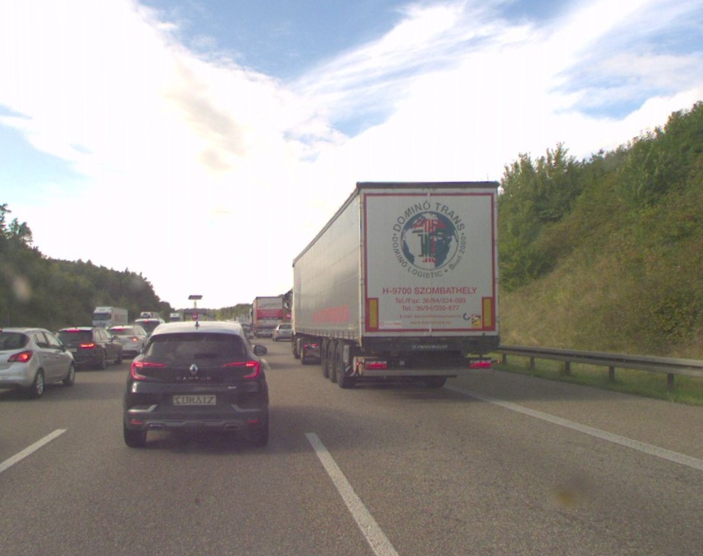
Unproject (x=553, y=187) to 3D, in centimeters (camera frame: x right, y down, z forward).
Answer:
(1440, -653, 5153)

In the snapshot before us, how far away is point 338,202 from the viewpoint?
38.0ft

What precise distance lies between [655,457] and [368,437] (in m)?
3.18

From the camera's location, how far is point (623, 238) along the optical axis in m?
31.9

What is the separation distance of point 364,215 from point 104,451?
6.30 meters

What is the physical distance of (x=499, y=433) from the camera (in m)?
8.77

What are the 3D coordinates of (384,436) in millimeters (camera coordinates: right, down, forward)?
(362, 2103, 8536)

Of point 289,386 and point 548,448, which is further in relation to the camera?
point 289,386

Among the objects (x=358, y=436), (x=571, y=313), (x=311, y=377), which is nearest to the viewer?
(x=358, y=436)

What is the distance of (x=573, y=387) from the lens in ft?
48.1

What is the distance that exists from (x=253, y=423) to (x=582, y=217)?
3744 centimetres

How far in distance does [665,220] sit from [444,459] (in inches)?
989

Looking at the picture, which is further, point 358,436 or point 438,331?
point 438,331

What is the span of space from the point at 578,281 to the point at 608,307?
5.88 m

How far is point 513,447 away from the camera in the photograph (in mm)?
7782

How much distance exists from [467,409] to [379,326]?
2.06 meters

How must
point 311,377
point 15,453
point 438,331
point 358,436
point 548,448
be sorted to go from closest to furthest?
point 15,453 → point 548,448 → point 358,436 → point 438,331 → point 311,377

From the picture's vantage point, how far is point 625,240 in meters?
30.5

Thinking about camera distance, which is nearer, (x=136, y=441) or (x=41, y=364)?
(x=136, y=441)

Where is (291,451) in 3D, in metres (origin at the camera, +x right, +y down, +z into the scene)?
(-0.76, 2.01, 7.28)

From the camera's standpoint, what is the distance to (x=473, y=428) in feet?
30.0

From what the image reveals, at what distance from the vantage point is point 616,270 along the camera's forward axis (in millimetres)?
29244

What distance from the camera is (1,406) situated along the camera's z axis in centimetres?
1081
